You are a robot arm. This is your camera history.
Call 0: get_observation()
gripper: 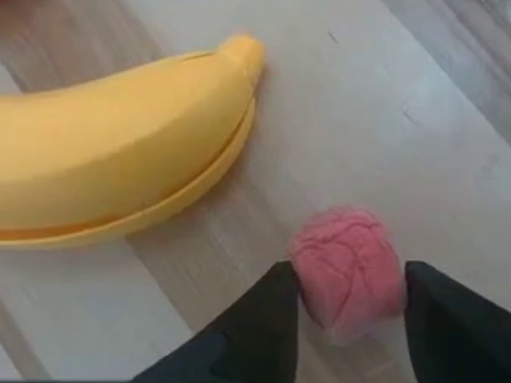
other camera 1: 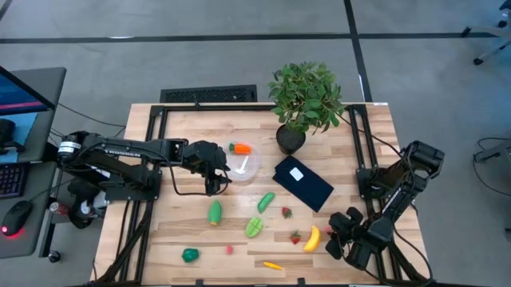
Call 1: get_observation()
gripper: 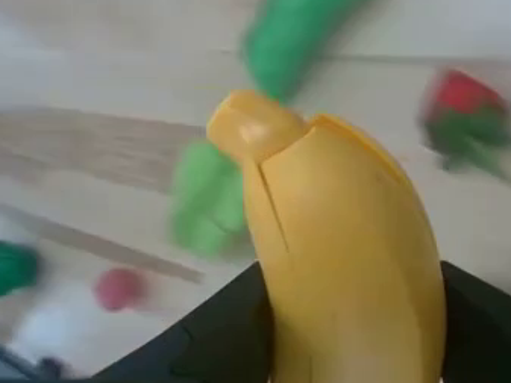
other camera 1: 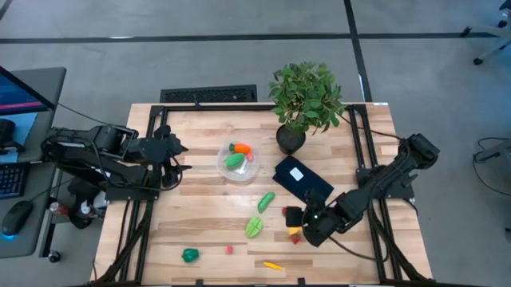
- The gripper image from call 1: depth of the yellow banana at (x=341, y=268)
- 3.0in
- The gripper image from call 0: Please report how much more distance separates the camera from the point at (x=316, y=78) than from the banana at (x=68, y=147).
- 1.0in
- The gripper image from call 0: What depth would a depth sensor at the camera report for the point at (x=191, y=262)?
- 5.1in
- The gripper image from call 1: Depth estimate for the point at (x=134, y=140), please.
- 13.4in
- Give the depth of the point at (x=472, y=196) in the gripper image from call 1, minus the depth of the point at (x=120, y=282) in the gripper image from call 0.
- 2.9in
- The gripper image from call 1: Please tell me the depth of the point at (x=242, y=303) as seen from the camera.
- 3.3in
